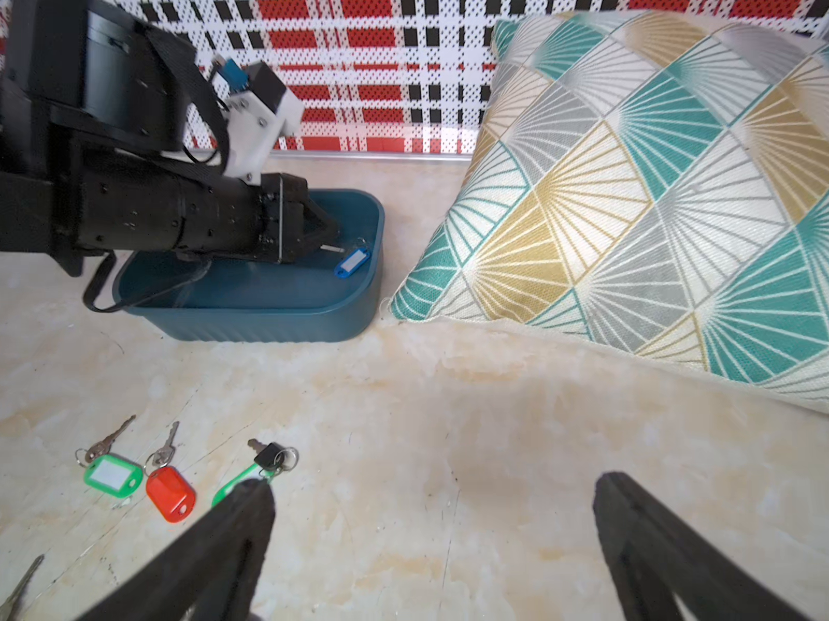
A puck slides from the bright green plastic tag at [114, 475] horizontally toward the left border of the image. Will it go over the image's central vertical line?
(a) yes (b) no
b
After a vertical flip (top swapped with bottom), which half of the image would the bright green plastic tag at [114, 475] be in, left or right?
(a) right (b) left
b
